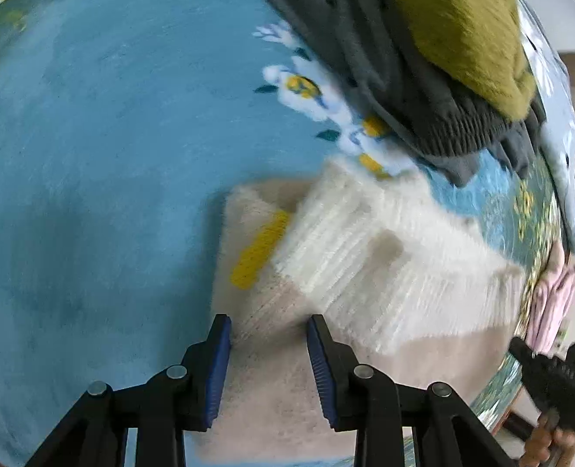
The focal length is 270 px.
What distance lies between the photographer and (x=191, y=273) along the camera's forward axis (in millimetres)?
161

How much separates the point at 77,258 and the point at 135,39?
0.158 m

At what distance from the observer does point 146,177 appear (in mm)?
146

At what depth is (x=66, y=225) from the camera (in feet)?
0.423

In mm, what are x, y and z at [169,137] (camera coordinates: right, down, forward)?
(-73, -62, 148)

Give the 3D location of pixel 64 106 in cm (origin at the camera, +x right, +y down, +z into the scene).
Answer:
(-14.7, -9.1, 11.7)

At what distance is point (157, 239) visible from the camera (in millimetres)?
153

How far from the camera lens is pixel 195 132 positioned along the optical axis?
6.05 inches

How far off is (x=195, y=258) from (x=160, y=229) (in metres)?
0.029

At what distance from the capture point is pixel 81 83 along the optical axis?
0.390 feet

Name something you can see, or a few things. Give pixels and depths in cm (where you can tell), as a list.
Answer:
- blue flowered blanket (73, 172): 12.7 cm
- white ribbed hem (377, 268)
- beige fluffy sweater (289, 380)

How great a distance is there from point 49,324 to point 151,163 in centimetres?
14.1

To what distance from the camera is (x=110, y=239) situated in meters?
0.141

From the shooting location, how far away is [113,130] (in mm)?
134

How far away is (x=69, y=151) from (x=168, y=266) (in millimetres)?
106
